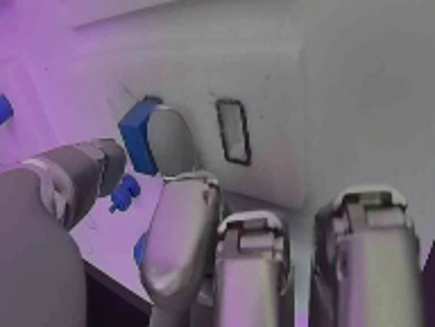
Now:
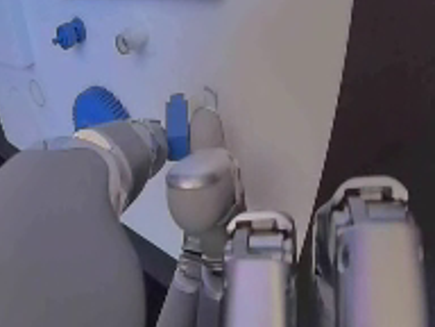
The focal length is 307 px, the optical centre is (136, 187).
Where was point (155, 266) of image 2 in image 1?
out of view
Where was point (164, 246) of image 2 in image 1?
out of view
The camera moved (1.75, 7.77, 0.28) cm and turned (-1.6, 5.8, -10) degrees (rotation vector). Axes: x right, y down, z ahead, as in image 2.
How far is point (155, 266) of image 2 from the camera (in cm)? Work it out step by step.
Same point in image 1: out of view, so can't triangulate
Estimated depth ≈ 27.2 cm
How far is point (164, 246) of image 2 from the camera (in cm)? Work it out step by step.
Same point in image 1: out of view, so can't triangulate
Estimated depth ≈ 24.4 cm
